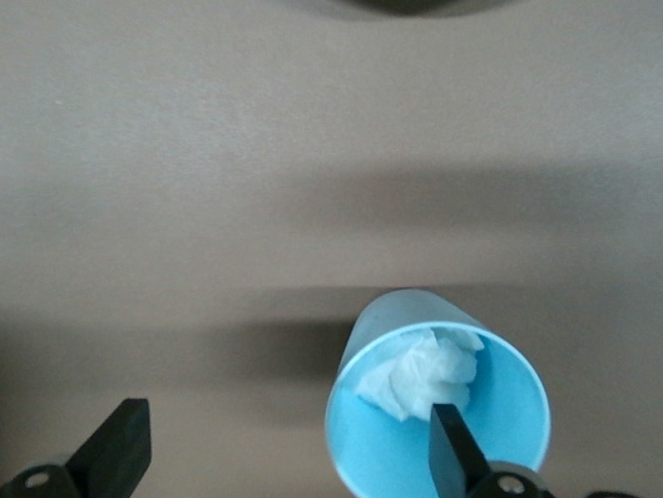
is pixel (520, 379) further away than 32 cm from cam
No

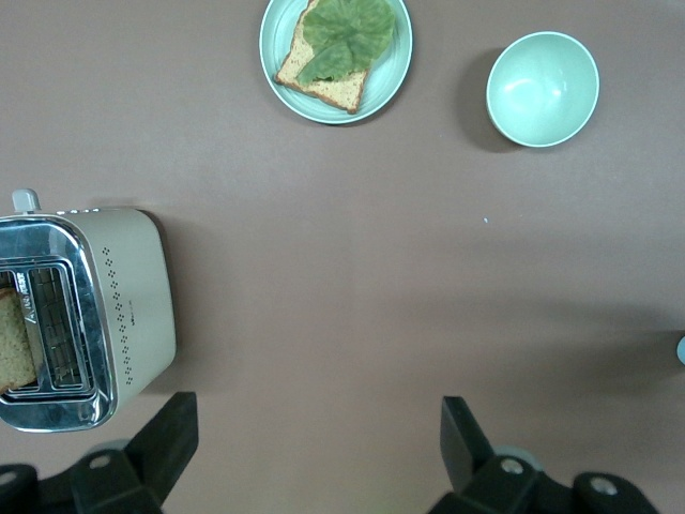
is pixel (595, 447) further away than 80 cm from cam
No

